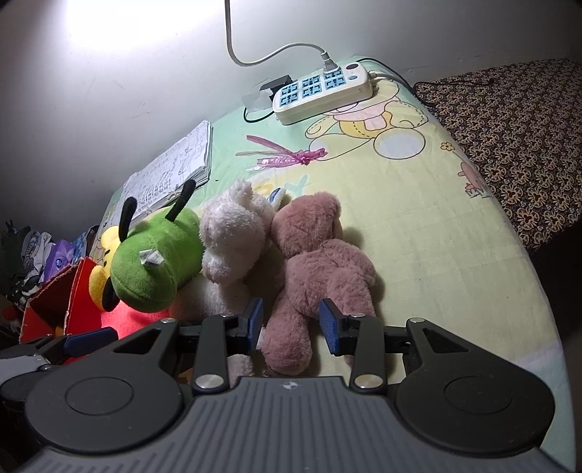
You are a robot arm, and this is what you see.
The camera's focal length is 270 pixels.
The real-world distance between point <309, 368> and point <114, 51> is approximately 67.6 cm.
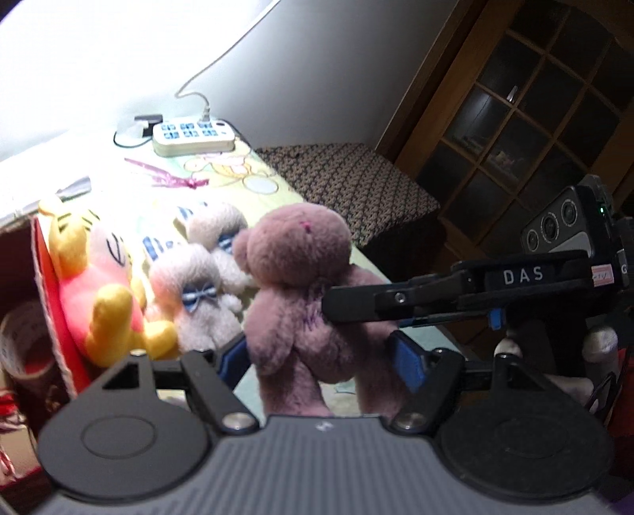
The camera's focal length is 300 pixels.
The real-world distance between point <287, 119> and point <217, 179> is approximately 50.9 cm.
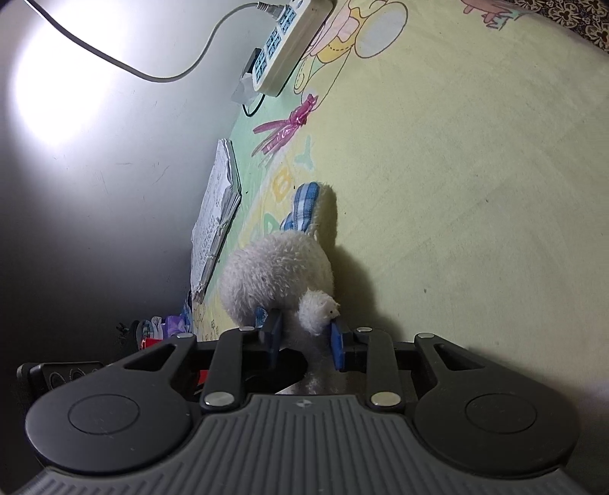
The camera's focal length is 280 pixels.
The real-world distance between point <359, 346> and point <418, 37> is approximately 19.9 cm.
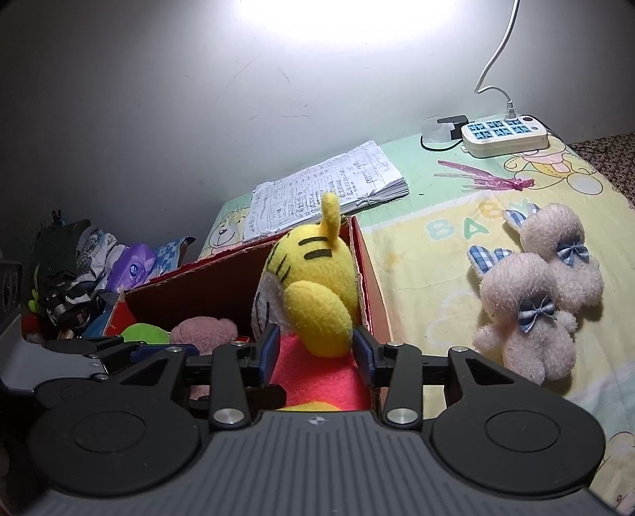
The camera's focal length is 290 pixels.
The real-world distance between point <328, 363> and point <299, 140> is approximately 57.0 cm.
